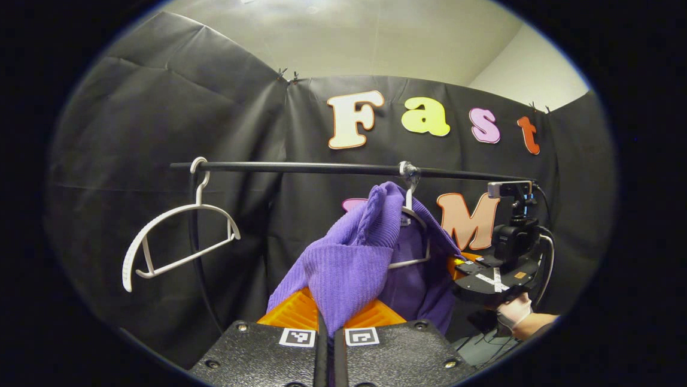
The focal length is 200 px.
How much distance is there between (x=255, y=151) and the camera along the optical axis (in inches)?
26.64

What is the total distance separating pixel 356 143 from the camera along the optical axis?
778 millimetres

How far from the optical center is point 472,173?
0.320m

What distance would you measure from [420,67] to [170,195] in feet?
7.735

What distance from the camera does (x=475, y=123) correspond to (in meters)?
0.700

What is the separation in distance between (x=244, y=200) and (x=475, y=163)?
3.106 ft

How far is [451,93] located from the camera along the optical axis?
0.743 meters

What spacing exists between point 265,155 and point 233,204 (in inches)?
10.90

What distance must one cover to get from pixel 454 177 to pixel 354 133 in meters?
0.557

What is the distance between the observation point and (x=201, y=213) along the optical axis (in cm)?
44.8

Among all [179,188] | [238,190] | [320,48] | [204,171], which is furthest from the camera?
[320,48]

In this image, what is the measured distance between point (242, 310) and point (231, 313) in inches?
2.42

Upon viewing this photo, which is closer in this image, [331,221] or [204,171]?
[204,171]

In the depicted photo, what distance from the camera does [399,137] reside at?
0.754m

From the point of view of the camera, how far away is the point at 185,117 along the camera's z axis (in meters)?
0.364

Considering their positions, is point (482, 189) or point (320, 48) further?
point (320, 48)

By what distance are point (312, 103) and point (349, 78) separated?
0.265 m

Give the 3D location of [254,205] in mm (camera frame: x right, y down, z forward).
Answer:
(-332, 54, 656)

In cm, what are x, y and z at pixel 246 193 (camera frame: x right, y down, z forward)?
(-34.4, 0.3, 61.7)

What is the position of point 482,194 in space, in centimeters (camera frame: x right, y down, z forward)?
(59.2, 0.8, 65.6)

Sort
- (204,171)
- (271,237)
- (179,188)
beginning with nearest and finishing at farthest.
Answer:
(204,171)
(179,188)
(271,237)

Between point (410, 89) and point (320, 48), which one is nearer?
point (410, 89)

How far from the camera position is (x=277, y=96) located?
807mm
